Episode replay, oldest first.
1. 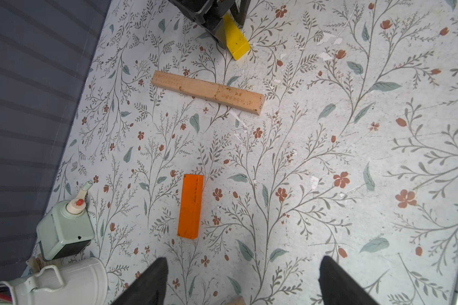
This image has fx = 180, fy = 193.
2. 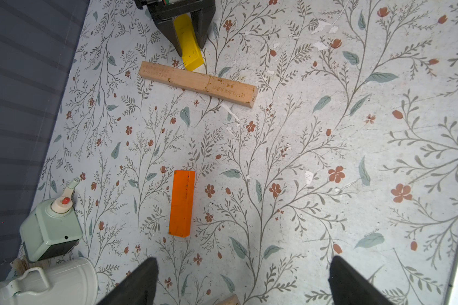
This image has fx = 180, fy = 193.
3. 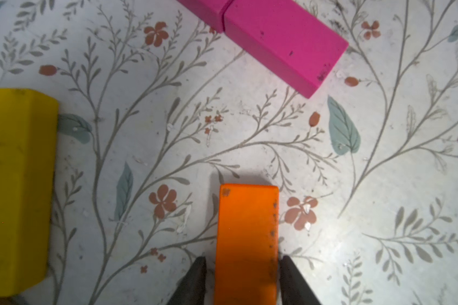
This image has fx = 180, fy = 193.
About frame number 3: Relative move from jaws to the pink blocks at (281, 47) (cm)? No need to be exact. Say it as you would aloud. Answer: Right by two centimetres, then up by nine centimetres, then forward by four centimetres.
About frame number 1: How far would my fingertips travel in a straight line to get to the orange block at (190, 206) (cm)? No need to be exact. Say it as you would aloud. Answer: Nineteen centimetres.
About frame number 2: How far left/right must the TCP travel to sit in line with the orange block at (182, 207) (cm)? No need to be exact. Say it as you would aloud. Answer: Left by nine centimetres.
